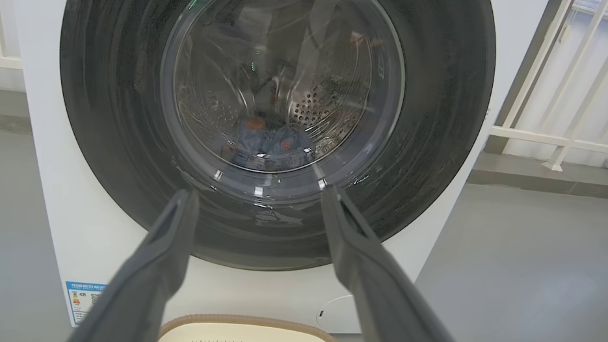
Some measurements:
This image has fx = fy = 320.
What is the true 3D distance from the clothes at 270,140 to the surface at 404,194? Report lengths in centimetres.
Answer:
About 18.4 cm apart.
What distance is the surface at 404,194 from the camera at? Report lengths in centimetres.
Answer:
It's 42.0 cm away.
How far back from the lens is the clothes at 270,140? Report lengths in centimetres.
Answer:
It's 42.4 cm away.
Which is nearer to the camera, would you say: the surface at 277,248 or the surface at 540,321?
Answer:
Going with the surface at 277,248.
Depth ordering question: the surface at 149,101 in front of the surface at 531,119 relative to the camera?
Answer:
yes
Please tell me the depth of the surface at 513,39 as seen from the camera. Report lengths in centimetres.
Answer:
37.9 cm, roughly.
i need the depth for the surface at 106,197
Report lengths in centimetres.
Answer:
Estimated at 38.6 cm.
